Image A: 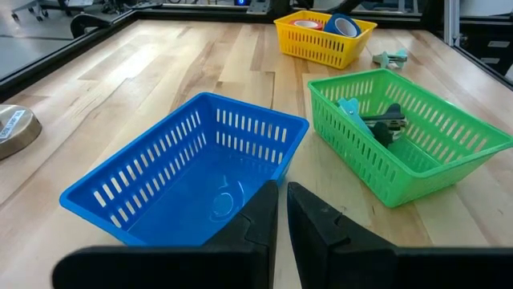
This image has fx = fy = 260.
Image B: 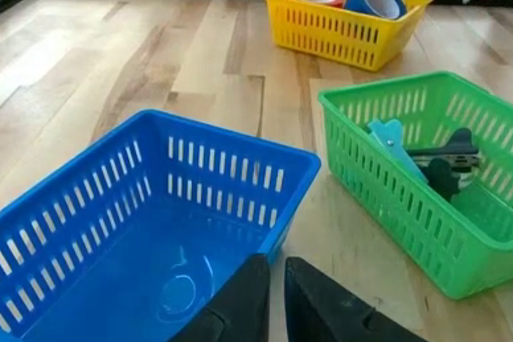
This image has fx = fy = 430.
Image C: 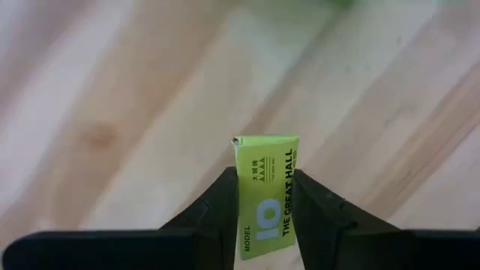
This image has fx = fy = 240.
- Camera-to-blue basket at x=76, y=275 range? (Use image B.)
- 233 mm
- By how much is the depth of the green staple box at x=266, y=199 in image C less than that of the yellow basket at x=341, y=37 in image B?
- 354 mm
